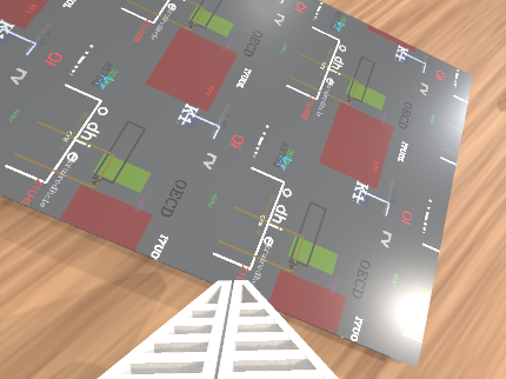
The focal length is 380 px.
how far left-right is the book located at [222, 127] relative to the hand
Measure in inches.
0.3in to the left, roughly.
Compute the distance along the gripper's forward axis from the finger tips to the book located at [222, 127]. Measure in inches.
About 1.8in.
State whether the spot at pixel [418, 197] appears left or right of the gripper.
Confirmed: right.
Say whether the spot at pixel [191, 145] is less than 5in from the pincer tips. (yes/no)
yes
